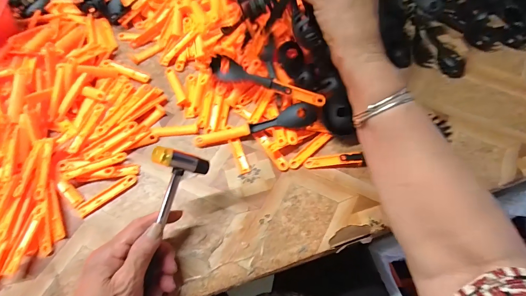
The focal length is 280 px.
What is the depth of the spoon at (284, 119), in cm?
39.2
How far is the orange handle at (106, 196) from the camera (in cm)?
36.1
